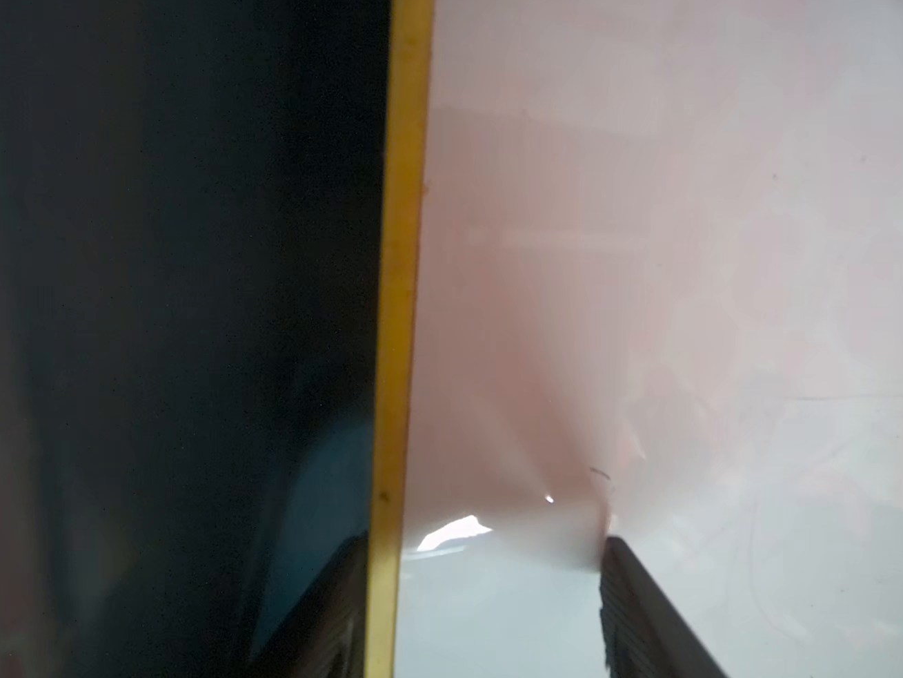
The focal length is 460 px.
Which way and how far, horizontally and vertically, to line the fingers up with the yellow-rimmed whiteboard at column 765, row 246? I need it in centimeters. right by 5.1 and up by 5.7
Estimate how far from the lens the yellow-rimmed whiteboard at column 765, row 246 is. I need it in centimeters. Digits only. 8.5
